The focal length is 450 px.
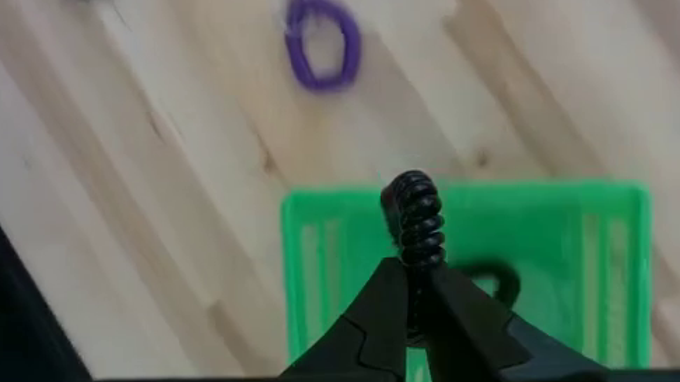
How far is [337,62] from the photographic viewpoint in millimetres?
251

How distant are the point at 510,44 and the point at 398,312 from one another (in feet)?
0.641

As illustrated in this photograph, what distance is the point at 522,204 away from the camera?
0.226 meters

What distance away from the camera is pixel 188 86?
10.93 inches

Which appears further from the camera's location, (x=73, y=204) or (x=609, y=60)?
(x=73, y=204)

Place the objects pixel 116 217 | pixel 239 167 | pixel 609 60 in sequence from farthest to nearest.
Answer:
pixel 116 217 → pixel 239 167 → pixel 609 60

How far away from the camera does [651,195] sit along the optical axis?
21.2 cm

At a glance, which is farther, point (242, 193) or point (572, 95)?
point (242, 193)

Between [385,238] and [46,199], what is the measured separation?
224mm

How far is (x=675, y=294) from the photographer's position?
0.211m

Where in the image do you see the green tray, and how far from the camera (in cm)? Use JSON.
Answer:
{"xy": [605, 255], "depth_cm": 19.3}

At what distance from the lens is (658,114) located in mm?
210

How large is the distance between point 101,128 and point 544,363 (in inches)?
11.86

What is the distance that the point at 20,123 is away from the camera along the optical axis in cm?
31.2

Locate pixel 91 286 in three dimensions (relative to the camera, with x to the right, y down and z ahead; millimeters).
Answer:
(-159, 61, 302)

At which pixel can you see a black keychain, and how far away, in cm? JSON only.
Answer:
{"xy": [412, 214], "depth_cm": 10.4}

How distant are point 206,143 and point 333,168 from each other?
8.0cm

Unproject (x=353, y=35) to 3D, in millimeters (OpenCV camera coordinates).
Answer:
(8, -83, 247)

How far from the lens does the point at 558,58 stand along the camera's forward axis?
0.221 metres
